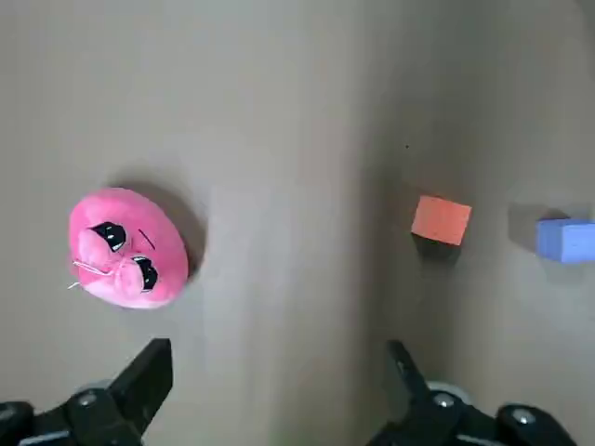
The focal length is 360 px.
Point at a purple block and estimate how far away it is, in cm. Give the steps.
Location: (564, 241)
Edges: (565, 219), (565, 262)
Size in the image = 262 − 219 = 43 px
Actual size ≈ 6.8 cm
Distance from the camera = focal length × actual size ÷ size in the image = 360 × 6.8 ÷ 43 = 56.9 cm
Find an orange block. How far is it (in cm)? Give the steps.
Location: (441, 220)
Edges: (415, 213), (465, 227)
Size in the image = √((465 − 415)² + (227 − 213)²) = 52 px
Actual size ≈ 7.8 cm
Distance from the camera = focal length × actual size ÷ size in the image = 360 × 7.8 ÷ 52 = 54.0 cm
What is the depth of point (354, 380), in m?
0.653
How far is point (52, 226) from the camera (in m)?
0.606
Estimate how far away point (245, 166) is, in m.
0.592
